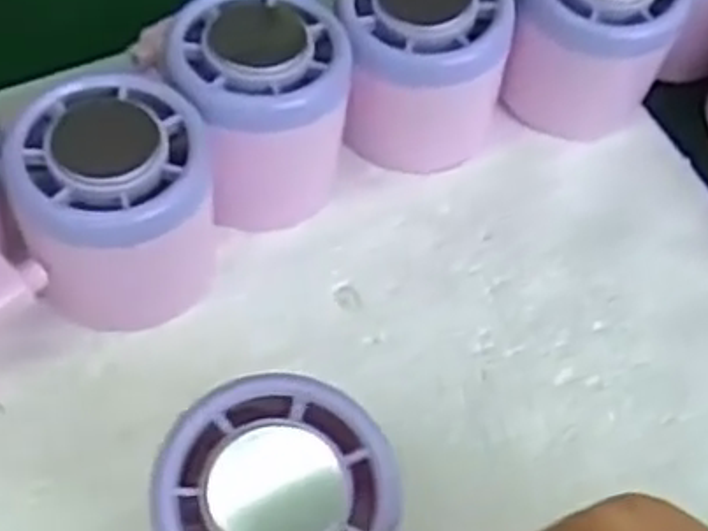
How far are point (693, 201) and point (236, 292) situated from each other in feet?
0.526

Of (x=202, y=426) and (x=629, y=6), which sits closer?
(x=202, y=426)

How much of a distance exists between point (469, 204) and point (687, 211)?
0.074 meters

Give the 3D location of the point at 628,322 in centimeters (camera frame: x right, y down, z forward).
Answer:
(8.6, 1.8, 33.6)

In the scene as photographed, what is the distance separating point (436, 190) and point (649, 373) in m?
0.093

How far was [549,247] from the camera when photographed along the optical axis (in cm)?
35.1

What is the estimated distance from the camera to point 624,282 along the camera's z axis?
34.4cm

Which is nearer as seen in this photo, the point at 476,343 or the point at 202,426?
the point at 202,426

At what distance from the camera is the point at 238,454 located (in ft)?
0.779

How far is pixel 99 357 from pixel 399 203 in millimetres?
112

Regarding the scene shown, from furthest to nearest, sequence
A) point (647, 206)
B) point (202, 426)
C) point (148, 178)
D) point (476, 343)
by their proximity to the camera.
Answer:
point (647, 206), point (476, 343), point (148, 178), point (202, 426)

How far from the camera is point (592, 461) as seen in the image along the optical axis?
12.13 inches

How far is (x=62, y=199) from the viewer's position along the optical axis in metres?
0.282

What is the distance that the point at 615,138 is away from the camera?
374mm

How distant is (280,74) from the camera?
31.4 centimetres

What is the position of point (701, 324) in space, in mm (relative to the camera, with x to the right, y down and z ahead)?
(110, 19, 337)

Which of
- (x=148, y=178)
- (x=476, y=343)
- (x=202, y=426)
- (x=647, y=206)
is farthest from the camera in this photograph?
(x=647, y=206)

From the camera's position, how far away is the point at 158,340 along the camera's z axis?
1.043 ft

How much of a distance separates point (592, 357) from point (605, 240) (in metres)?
0.046

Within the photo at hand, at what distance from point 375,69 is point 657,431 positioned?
138 millimetres

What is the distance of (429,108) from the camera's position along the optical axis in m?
0.342

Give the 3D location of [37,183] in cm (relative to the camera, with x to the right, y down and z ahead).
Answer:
(-8.5, -2.2, 28.4)

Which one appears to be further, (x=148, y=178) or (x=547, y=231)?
(x=547, y=231)
